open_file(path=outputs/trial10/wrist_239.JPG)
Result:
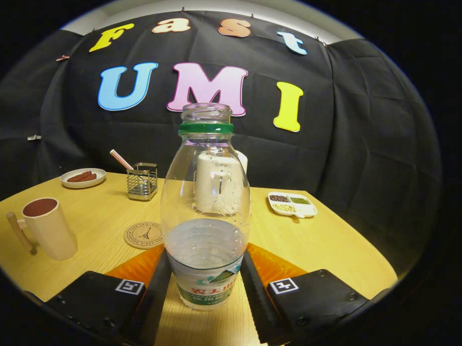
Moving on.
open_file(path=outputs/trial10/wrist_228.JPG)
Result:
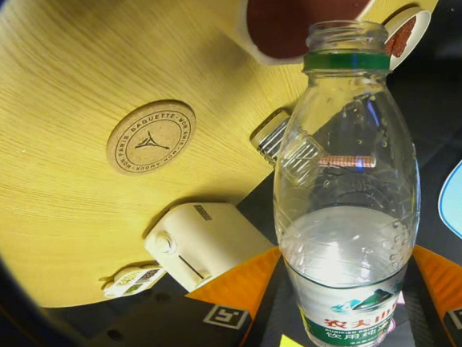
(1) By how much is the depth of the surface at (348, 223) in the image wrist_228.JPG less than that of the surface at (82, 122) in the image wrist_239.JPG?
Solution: 0.48 metres
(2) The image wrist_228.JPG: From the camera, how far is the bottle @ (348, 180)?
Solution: 0.09 metres
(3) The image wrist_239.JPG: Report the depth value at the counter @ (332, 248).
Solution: 0.30 metres
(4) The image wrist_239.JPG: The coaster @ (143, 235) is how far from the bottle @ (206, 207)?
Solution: 0.25 metres
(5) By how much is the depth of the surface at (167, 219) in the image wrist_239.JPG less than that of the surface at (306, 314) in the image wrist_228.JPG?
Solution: 0.04 metres
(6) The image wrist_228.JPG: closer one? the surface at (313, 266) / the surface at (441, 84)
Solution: The surface at (313, 266)
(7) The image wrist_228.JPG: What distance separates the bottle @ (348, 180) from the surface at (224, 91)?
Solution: 0.24 metres
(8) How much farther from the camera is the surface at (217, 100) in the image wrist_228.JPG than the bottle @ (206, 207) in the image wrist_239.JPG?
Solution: 0.21 metres
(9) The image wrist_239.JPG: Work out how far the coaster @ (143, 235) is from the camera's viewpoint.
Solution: 0.26 metres
